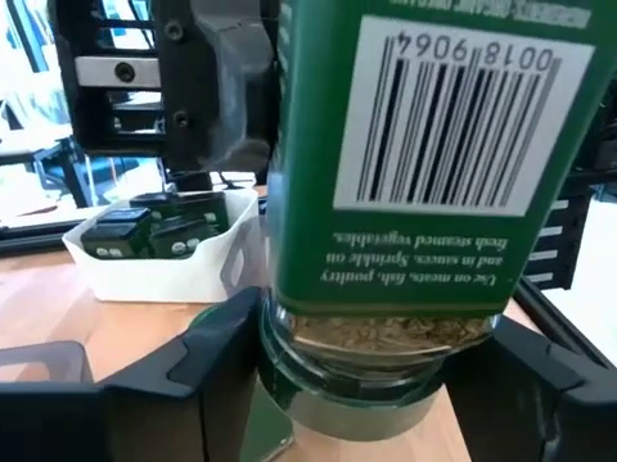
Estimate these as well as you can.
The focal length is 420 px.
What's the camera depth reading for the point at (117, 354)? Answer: 39.2 centimeters
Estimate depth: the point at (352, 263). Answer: 6.6 centimeters
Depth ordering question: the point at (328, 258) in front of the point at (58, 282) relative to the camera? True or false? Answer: true
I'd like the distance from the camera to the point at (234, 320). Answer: 8.3 centimeters
